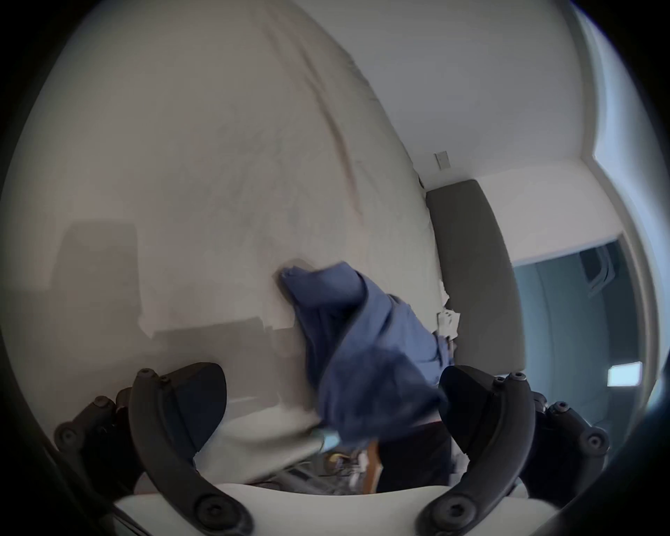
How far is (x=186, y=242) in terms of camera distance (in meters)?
0.084

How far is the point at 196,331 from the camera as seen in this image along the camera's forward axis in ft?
0.265

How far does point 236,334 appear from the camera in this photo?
3.90 inches
